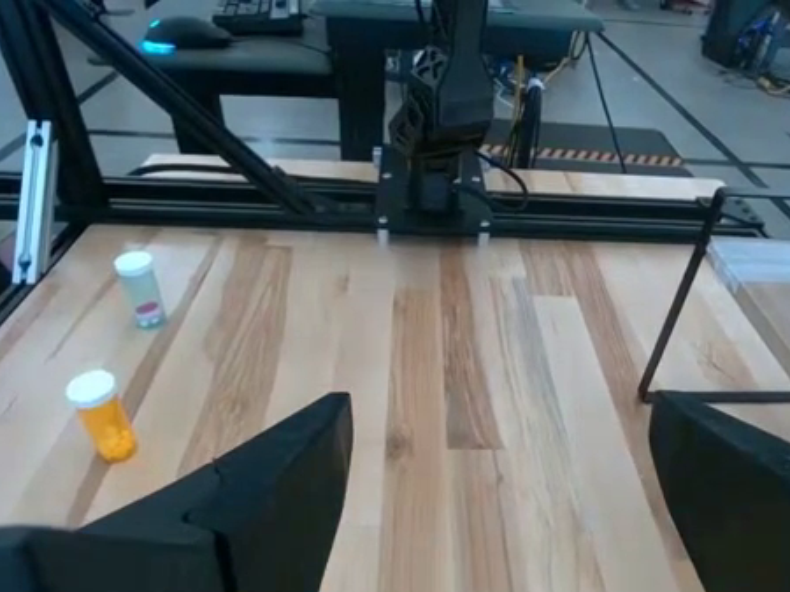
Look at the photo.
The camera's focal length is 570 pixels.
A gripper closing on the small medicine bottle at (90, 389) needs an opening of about 1.0 in.
